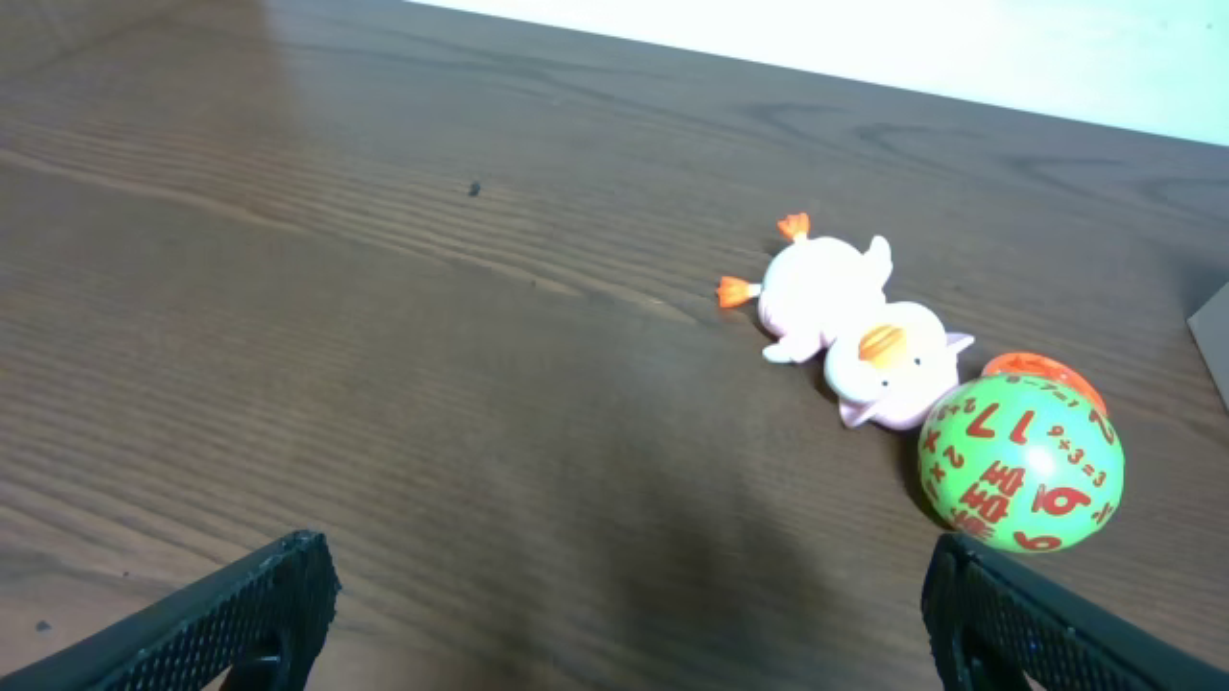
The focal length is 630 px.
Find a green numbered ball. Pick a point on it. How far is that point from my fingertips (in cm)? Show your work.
Where the fingertips would meet: pixel (612, 566), depth ≈ 9.5 cm
Green numbered ball: pixel (1022, 448), depth ≈ 20.6 cm
Forward = object depth - fingertip depth = 20.6 - 9.5 = 11.1 cm
Right of the fingertips ≈ 13.5 cm
Down from the fingertips ≈ 0.0 cm
Distance = sqrt(forward^2 + right^2 + down^2) = sqrt(11.1^2 + 13.5^2 + 0.0^2) = 17.5 cm
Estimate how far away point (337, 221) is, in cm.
35.5
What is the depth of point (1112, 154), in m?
0.48
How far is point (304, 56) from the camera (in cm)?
49.8
